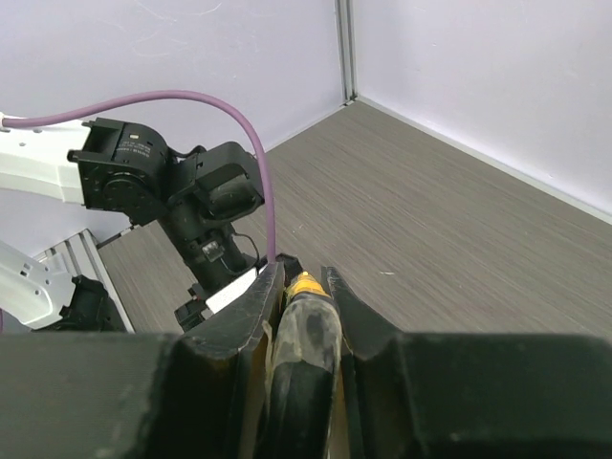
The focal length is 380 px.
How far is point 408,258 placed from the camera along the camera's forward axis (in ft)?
2.03

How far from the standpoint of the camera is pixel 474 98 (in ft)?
2.34

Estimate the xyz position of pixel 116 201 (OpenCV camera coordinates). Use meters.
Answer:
(-0.168, -0.024, 0.326)

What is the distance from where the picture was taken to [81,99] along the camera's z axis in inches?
25.24

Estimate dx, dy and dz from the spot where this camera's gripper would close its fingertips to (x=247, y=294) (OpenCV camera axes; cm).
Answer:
(-1.4, 0.1, -4.2)

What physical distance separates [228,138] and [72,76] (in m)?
0.32

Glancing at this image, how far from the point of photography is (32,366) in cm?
3.2

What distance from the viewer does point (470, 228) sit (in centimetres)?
63.8

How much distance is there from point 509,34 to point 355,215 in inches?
15.26

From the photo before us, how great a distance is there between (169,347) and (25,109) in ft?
2.45

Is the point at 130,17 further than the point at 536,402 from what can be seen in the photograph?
Yes

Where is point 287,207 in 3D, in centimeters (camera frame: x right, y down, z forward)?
(-3.9, -4.3, 73.8)

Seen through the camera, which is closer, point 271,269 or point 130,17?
point 271,269

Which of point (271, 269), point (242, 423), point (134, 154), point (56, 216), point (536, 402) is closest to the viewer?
point (536, 402)

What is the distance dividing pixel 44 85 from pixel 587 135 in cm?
87.4

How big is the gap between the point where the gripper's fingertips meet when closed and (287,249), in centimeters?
52.3

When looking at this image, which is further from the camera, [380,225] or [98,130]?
[380,225]

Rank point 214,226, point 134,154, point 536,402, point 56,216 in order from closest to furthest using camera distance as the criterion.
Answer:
point 536,402, point 134,154, point 214,226, point 56,216

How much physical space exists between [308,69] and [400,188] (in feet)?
1.26

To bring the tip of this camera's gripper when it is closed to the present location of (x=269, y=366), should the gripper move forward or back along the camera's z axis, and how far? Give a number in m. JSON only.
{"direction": "back", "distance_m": 0.065}

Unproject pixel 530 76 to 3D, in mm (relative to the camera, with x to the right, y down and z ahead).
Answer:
(367, -252, 609)

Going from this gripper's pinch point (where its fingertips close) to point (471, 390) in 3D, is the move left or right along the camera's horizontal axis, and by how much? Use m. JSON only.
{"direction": "right", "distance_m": 0.017}

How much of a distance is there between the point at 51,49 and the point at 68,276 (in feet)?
1.21

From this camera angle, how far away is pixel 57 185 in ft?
1.02

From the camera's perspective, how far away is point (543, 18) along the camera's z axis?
55.0cm

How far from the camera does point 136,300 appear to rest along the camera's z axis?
64.5 centimetres

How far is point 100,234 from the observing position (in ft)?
2.64
